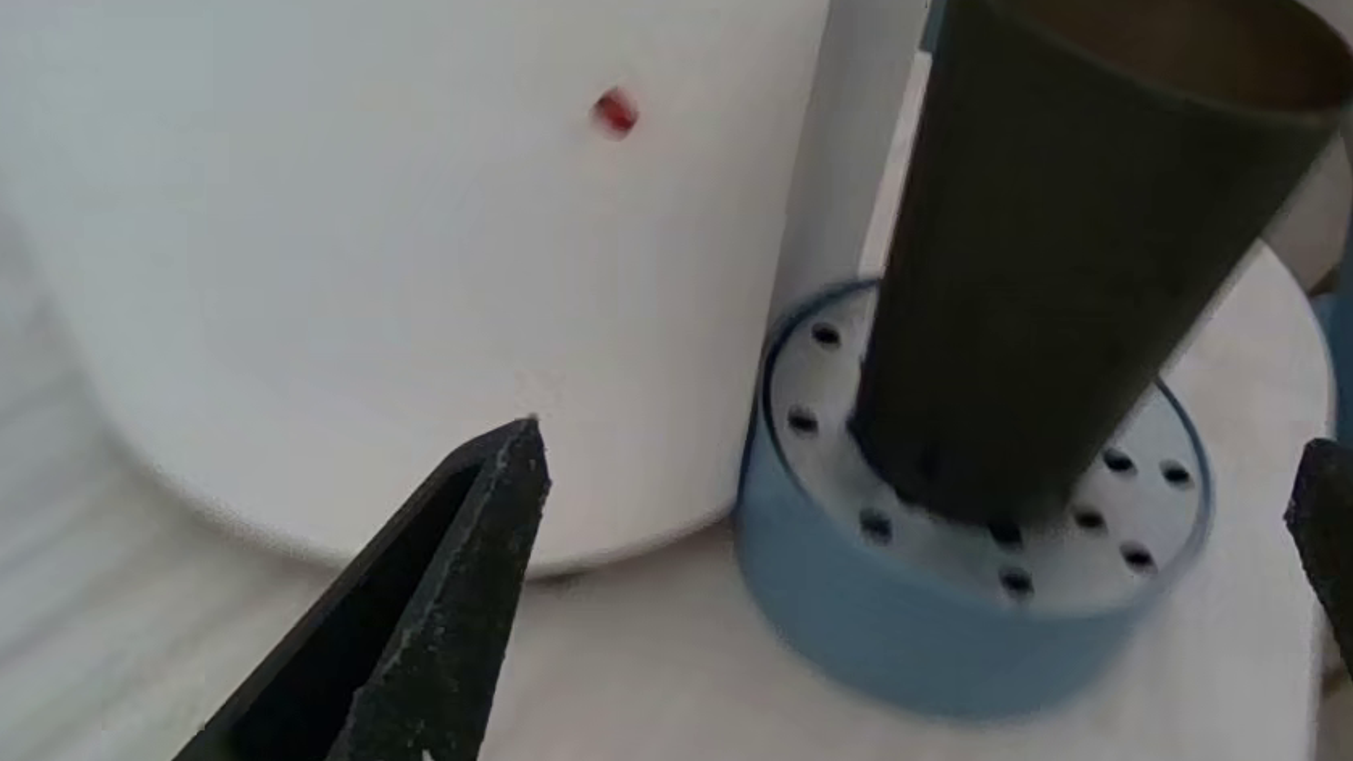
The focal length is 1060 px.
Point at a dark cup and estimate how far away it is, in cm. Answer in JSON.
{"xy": [1078, 165], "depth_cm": 17.8}
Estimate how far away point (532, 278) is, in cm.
19.8
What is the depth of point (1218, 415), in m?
0.396
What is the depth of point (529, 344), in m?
0.210
